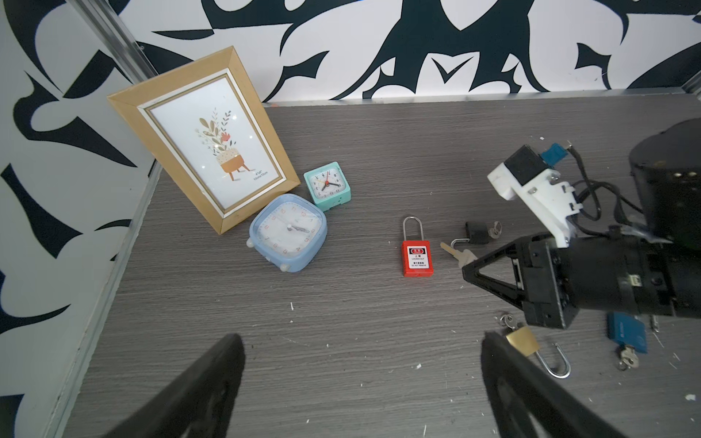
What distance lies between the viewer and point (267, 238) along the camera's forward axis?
332 millimetres

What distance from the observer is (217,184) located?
349mm

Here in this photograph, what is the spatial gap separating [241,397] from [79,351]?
0.238 metres

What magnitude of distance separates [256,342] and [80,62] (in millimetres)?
474

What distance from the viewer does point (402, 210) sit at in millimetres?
402

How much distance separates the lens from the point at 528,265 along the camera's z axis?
8.39 inches

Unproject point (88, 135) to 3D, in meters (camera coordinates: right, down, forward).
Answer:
(-0.420, -0.106, 0.378)

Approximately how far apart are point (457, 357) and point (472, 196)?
0.233 metres

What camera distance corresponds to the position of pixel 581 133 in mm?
490

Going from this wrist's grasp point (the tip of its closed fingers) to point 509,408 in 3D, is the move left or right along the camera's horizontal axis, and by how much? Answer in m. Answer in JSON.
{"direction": "right", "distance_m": 0.050}

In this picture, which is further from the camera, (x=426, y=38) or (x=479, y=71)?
(x=479, y=71)

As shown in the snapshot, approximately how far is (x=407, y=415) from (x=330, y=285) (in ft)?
0.546

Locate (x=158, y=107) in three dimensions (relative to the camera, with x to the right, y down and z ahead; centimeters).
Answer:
(-23.6, -11.1, 28.5)

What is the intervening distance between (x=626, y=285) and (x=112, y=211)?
652 millimetres

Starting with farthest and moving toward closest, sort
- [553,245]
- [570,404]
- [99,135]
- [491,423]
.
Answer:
[99,135]
[491,423]
[553,245]
[570,404]

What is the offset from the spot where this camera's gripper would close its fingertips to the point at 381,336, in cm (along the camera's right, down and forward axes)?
(2.9, 10.3, 22.4)

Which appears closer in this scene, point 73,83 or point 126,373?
point 126,373

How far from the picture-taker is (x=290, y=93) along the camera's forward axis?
533mm

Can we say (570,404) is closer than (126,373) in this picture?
Yes

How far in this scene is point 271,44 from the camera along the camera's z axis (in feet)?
1.488

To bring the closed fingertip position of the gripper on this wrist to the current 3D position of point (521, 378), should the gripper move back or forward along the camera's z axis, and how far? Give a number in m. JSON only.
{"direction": "back", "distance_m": 0.021}

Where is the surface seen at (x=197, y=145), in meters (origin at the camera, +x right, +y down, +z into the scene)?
(-0.214, -0.078, 0.322)

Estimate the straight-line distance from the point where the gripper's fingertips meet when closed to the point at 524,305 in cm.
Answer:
18.8

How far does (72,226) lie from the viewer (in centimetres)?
35.2

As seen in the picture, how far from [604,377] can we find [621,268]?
0.722 ft

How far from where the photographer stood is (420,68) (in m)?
0.512

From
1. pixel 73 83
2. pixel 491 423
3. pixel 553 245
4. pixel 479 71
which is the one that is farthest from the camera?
pixel 479 71
